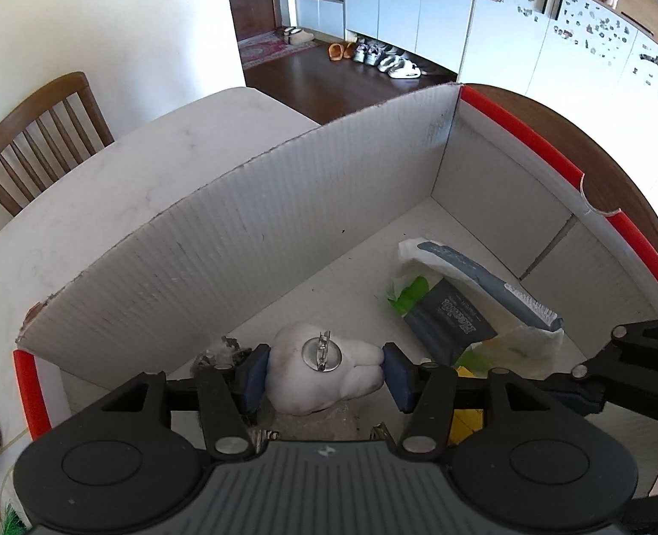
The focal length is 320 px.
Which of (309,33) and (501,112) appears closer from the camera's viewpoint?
(501,112)

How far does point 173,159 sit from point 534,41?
5.343 feet

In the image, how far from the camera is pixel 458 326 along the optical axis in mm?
168

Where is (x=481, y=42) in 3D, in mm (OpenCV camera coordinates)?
(795, -1175, 1222)

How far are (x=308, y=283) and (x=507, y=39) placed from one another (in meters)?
1.69

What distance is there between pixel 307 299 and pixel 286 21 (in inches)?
116.83

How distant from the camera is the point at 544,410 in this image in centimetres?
6.0

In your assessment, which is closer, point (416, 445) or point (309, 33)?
point (416, 445)

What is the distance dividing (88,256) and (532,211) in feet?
1.17

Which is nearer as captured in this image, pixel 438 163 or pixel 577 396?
pixel 577 396

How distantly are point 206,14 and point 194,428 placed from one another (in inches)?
44.74

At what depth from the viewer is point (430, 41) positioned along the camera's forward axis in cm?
147.0

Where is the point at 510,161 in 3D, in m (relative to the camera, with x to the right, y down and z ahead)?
(0.110, -0.065, 0.164)

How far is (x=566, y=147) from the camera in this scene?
29.8 cm

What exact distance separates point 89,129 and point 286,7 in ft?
7.52

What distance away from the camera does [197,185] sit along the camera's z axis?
0.894 ft

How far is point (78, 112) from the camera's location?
2.096 feet

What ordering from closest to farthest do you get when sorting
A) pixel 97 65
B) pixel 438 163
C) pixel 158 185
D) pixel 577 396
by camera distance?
pixel 577 396
pixel 438 163
pixel 158 185
pixel 97 65

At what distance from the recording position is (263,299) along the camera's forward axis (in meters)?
0.20

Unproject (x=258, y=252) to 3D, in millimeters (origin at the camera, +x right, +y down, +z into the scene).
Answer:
(-37, -8, 164)

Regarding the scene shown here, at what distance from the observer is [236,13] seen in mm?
1939

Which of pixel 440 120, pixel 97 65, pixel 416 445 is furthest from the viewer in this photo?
pixel 97 65

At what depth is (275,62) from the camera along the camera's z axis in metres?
1.98
